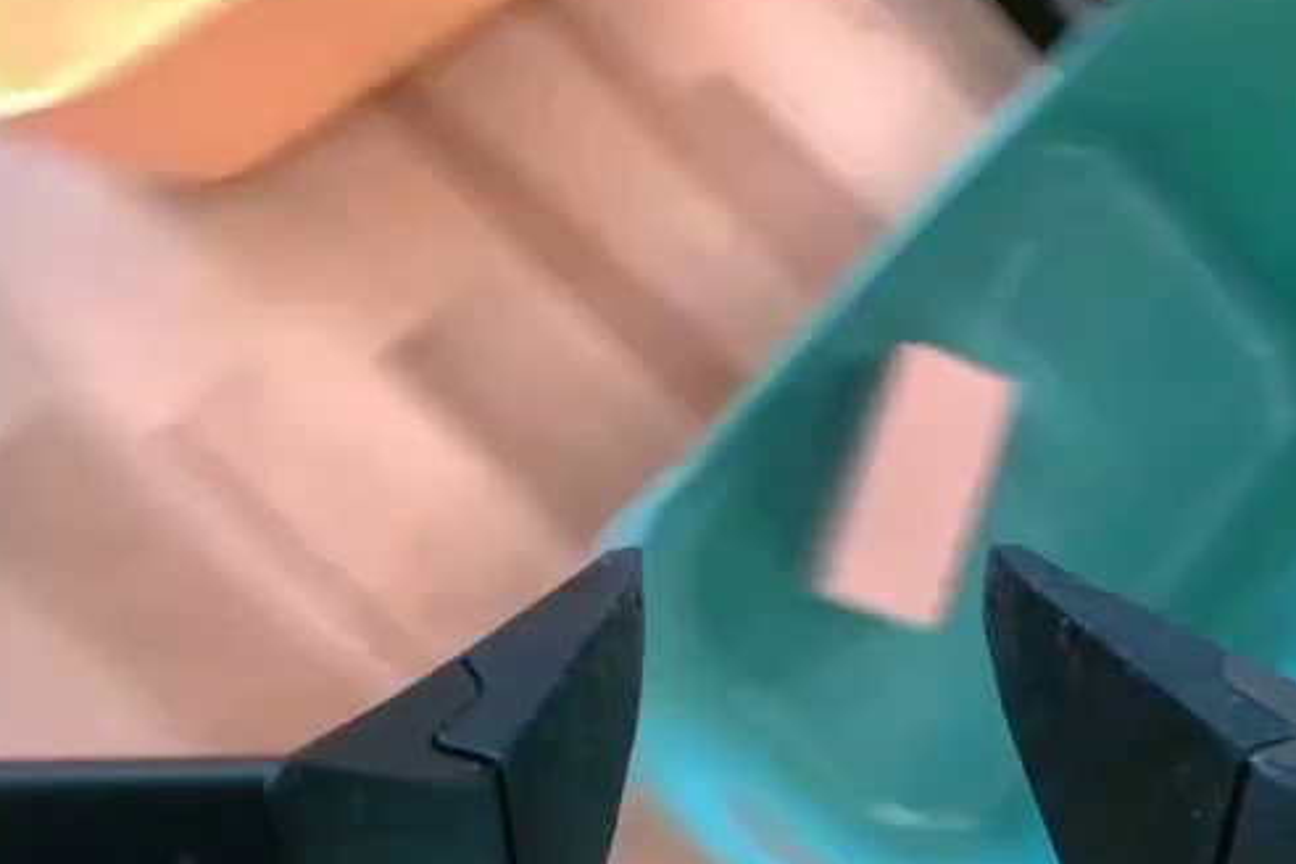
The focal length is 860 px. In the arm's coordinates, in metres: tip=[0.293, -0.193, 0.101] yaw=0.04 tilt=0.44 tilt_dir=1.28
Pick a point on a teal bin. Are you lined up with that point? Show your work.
Teal bin: pixel (1252, 488)
Going straight down, the gripper lands at: (716, 535)
Gap right in the image ≈ 0.154 m
Gap up in the image ≈ 0.013 m
Image right, in the arm's axes = (cos(yaw), sin(yaw)) = (cos(0.04), sin(0.04)) = (0.999, 0.040)
Image up, in the arm's axes = (-sin(yaw), cos(yaw)) = (-0.040, 0.999)
Move = gap right · image right + gap up · image up = 0.154 · (0.999, 0.040) + 0.013 · (-0.040, 0.999) = (0.153, 0.019) m
Target = tip + move = (0.293, -0.193) + (0.153, 0.019) = (0.446, -0.174) m
Distance to move = √(0.153² + 0.019²) = 0.154 m
Lined up (within 0.02 m)? 0.154 ≥ 0.02, so no
